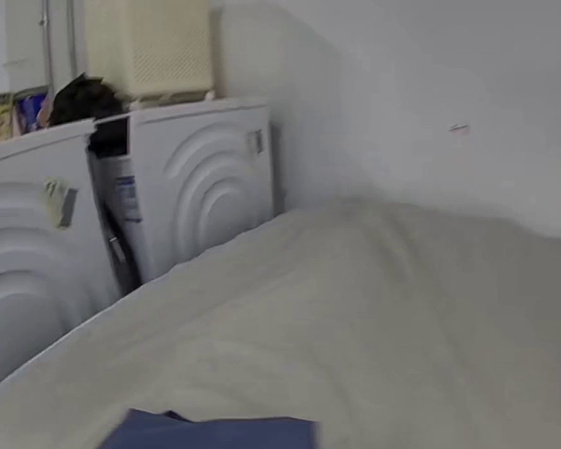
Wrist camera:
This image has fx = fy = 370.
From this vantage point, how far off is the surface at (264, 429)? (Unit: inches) 13 in
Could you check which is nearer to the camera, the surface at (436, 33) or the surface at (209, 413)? the surface at (209, 413)
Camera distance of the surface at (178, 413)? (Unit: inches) 14 in
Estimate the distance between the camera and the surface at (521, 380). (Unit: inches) 14 in
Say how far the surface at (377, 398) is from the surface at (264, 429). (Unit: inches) 5 in
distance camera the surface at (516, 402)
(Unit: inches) 13 in
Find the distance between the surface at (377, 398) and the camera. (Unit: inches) 14 in
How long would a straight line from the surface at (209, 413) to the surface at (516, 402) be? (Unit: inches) 14 in
